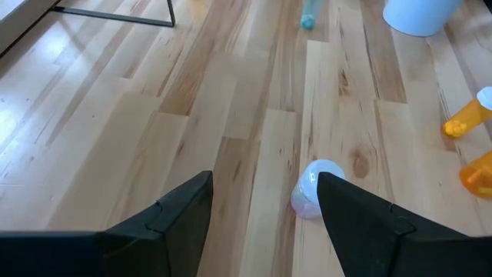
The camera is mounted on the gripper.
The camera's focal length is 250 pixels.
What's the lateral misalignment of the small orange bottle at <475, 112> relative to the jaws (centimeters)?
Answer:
right 22.7
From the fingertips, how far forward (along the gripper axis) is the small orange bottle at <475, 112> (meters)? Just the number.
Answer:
0.156
